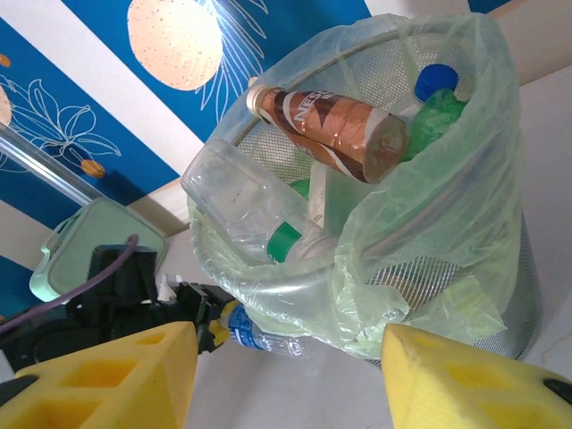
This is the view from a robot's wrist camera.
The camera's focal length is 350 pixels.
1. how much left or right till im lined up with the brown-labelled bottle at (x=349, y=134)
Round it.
Something like 4 cm to the right.
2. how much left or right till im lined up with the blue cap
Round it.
Something like 12 cm to the right.
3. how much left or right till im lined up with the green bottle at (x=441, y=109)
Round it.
Something like 11 cm to the right.
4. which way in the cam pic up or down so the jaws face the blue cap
The gripper should go up.
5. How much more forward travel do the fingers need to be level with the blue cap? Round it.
22 cm in the pointing direction.
